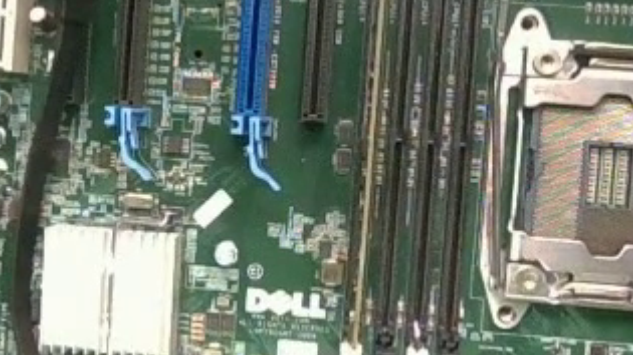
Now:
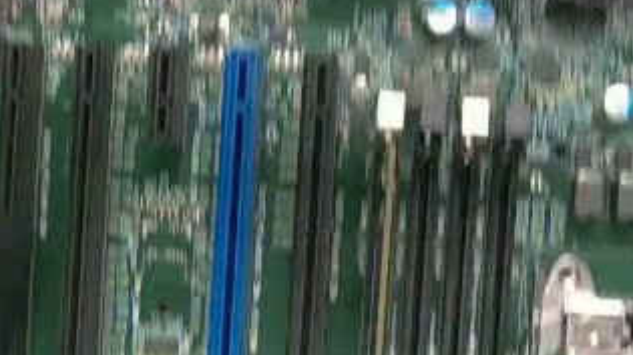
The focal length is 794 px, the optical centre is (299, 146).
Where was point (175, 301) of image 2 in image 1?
[209, 48]
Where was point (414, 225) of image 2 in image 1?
out of view
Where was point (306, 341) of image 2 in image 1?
[317, 76]
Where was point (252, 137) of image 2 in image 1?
out of view
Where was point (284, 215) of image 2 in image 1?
out of view
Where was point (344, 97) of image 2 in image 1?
out of view
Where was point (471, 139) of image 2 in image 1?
out of view
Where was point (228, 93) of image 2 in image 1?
out of view
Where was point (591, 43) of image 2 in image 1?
out of view
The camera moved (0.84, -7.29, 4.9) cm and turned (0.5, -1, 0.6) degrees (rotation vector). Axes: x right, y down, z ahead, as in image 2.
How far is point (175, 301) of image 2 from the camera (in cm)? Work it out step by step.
Match in image 1: (209, 48)
Lens distortion: small
Without the rotation = (209, 48) rotated by (-0.5, 1, -0.6) degrees = (222, 56)
Disparity in y = 56 - 301 = -245 px
Pixels from centre = 56 - 146 = -90 px
Depth = (focal length * move down - pixels from centre * move ahead) / disparity = (794 * (-7.29) - (-90) * 4.9) / (-245) = (-5788.26 - (-441)) / (-245) = -5347.26 / (-245) = 21.8 cm
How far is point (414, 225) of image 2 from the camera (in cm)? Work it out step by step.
Match in image 1: out of view, so can't triangulate
Depth by eye: about 20.9 cm
